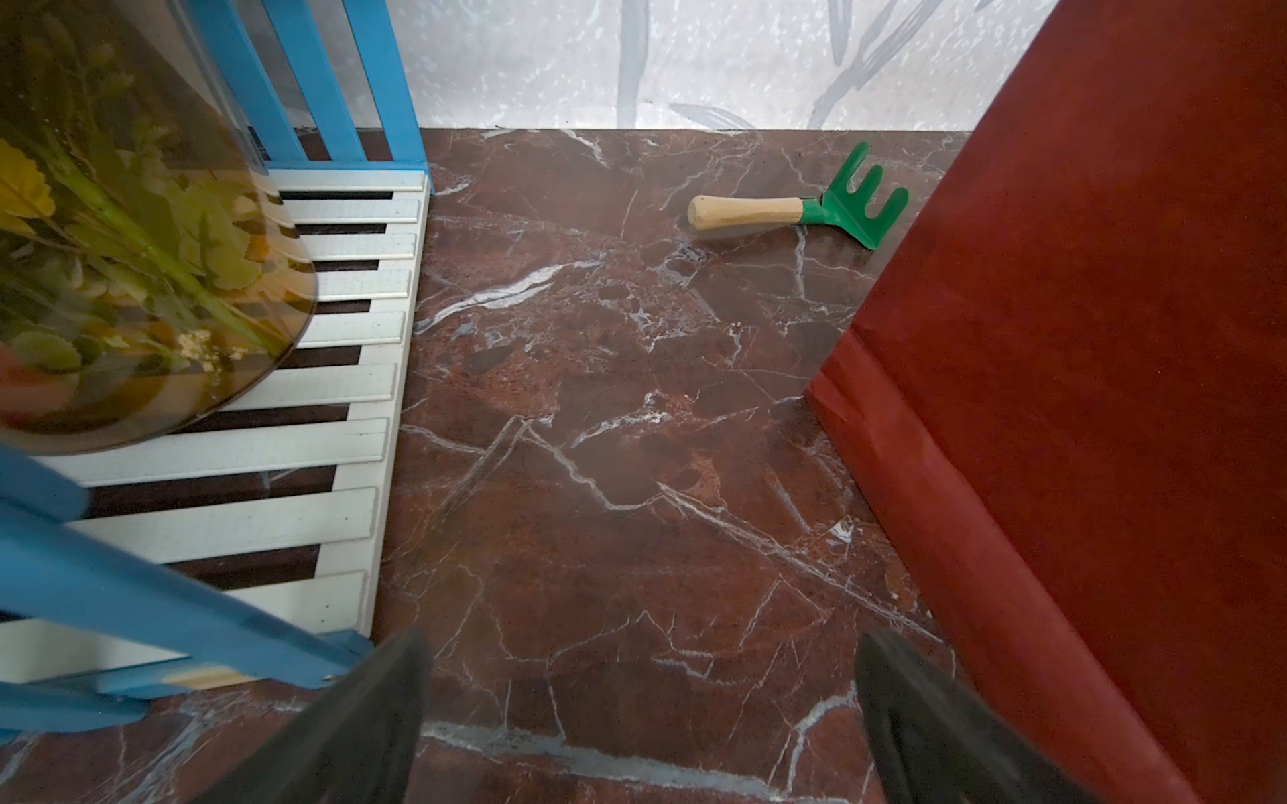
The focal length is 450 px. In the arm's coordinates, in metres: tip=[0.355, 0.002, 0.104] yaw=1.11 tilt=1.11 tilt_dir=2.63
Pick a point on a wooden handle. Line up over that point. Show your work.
Wooden handle: pixel (712, 213)
Spot straight below the gripper: (616, 701)
Gap right in the image ≈ 0.058 m
Gap up in the image ≈ 0.265 m
Image right, in the arm's axes = (cos(yaw), sin(yaw)) = (cos(1.11), sin(1.11)) = (0.445, 0.896)
Image up, in the arm's axes = (-sin(yaw), cos(yaw)) = (-0.896, 0.445)
Move = gap right × image right + gap up × image up = 0.058 × (0.445, 0.896) + 0.265 × (-0.896, 0.445) = (-0.212, 0.170) m
Target = tip + move = (0.355, 0.002) + (-0.212, 0.170) = (0.143, 0.172) m
Distance to move = √((-0.212)² + 0.170²) = 0.272 m
Already lined up (within 0.02 m)? 0.272 ≥ 0.02, so no
